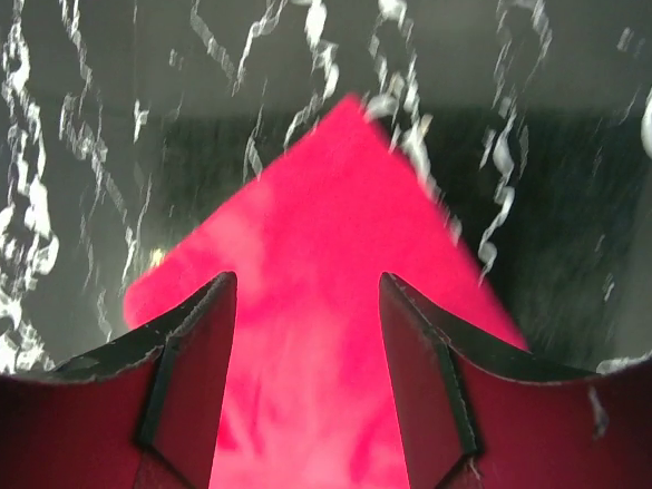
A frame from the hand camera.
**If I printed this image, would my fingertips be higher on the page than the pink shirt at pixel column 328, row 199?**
No

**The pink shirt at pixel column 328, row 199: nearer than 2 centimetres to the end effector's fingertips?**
No

